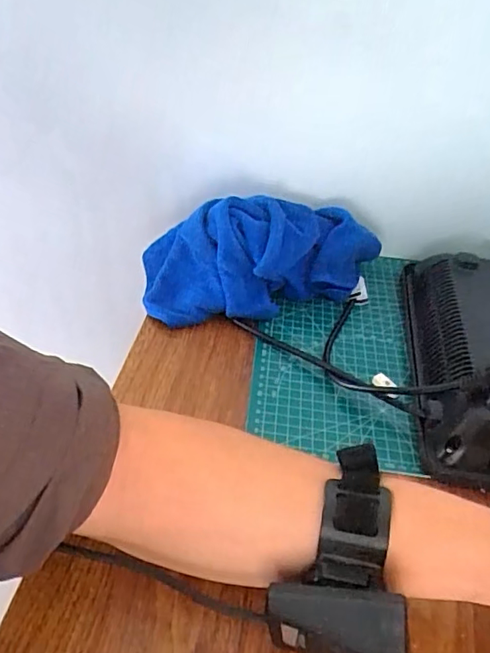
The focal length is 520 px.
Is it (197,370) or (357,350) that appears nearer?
(197,370)

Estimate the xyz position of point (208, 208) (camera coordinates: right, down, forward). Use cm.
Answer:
(-3.5, -11.3, 50.1)

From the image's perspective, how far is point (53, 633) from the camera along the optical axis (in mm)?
301

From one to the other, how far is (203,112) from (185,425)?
34.3 centimetres

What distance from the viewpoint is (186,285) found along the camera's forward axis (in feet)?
1.717

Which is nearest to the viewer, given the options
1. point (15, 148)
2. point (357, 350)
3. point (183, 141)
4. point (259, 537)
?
point (259, 537)

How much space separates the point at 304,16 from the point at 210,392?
0.953 feet

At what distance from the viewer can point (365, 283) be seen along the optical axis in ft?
1.856

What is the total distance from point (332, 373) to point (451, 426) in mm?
108

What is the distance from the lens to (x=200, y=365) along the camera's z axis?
1.535 ft

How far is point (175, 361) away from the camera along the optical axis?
47.0cm

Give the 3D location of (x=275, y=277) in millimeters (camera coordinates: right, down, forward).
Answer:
(30, -48, 515)

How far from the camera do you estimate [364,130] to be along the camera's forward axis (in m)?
0.456

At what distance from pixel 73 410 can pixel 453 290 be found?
0.393 m

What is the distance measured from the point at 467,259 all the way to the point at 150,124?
1.207 feet

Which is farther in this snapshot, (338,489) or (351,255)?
(351,255)

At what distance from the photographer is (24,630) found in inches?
11.85

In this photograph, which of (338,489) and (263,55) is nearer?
(338,489)

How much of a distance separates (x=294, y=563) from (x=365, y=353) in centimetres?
26.4

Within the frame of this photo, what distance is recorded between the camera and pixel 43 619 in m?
0.306

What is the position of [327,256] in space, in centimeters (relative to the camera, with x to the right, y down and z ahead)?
(8.3, -7.1, 53.1)

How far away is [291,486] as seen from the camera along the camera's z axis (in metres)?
0.290

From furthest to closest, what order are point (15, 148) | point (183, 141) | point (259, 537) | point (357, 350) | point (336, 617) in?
1. point (15, 148)
2. point (183, 141)
3. point (357, 350)
4. point (259, 537)
5. point (336, 617)
